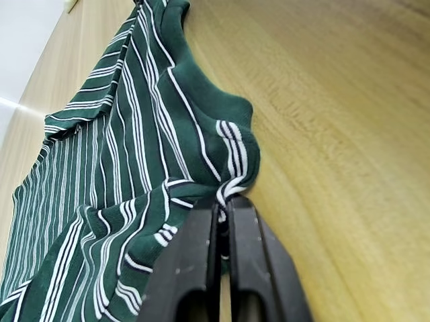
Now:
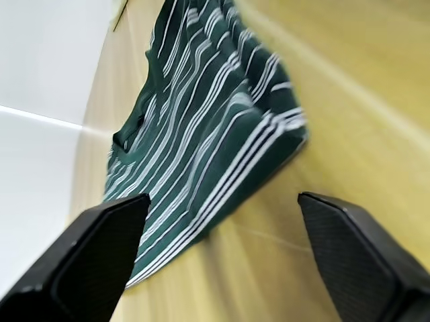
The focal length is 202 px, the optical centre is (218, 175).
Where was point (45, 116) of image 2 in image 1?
out of view
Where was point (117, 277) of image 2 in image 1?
on the gripper
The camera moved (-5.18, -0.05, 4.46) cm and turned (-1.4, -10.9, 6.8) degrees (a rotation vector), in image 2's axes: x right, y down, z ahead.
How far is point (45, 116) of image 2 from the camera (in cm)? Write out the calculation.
In image 1: out of view, so can't triangulate
Depth ≈ 81.6 cm
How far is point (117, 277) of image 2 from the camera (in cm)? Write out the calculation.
In image 1: it moves with the camera, so can't triangulate
Depth ≈ 7.1 cm
